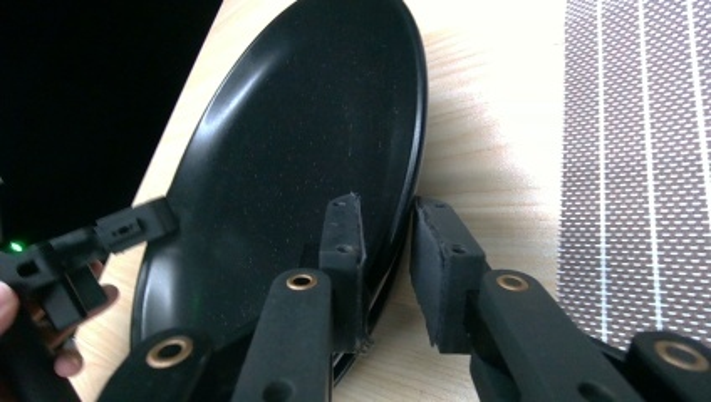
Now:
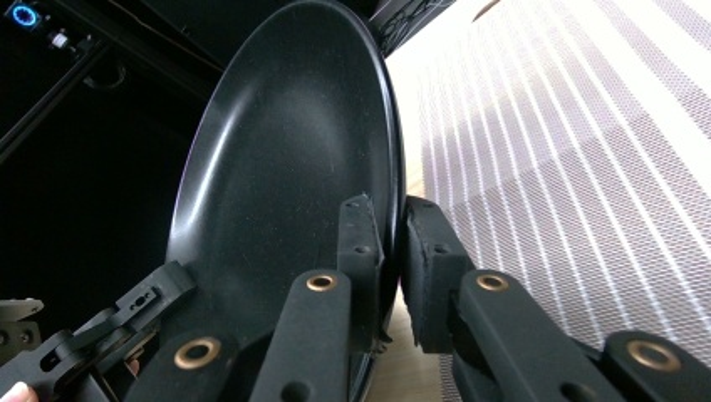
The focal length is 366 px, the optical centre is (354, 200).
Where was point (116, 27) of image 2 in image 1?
out of view
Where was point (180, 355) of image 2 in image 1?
on the gripper
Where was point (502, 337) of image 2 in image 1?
on the gripper
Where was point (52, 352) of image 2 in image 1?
moved
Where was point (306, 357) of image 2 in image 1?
on the gripper
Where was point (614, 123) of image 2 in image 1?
out of view
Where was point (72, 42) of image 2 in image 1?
out of view
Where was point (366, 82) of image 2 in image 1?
moved
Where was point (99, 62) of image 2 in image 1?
out of view
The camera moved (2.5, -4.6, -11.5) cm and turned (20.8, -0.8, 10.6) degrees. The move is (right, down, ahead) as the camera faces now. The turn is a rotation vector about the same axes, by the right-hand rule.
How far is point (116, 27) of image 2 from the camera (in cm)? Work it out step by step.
Same point in image 1: out of view, so can't triangulate
Depth by eye ≈ 135.0 cm
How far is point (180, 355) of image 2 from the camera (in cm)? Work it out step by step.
Same point in image 1: it moves with the camera, so can't triangulate
Depth by eye ≈ 5.5 cm
